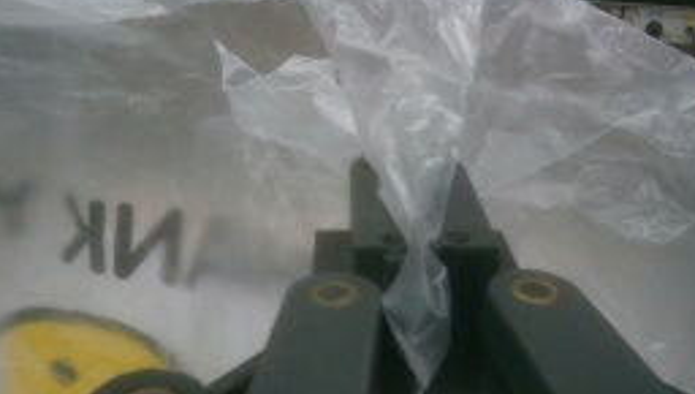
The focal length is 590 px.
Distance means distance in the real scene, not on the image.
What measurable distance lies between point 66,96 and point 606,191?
0.133 meters

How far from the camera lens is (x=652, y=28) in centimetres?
141.8

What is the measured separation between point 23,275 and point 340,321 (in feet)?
0.419

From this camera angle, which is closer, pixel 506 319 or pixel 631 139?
pixel 506 319

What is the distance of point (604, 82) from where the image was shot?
0.440ft

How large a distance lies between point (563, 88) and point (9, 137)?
0.450ft

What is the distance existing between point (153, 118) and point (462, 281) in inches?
3.76

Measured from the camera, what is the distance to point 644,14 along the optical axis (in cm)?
141.7

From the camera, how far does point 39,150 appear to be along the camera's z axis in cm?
14.9

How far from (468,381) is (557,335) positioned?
19 millimetres

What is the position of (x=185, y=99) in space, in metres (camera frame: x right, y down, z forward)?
(-0.040, -0.024, 0.144)

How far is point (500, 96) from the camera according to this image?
0.441ft

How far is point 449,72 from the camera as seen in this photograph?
0.104 metres

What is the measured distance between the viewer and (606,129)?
133mm

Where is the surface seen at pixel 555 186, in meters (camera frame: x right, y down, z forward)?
(0.048, -0.003, 0.135)

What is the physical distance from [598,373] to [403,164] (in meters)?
0.045

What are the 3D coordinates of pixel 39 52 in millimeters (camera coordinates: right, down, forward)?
(-77, -36, 145)

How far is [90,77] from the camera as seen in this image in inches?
5.69

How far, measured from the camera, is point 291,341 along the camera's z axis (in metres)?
0.064

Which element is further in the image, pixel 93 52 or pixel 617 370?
pixel 93 52
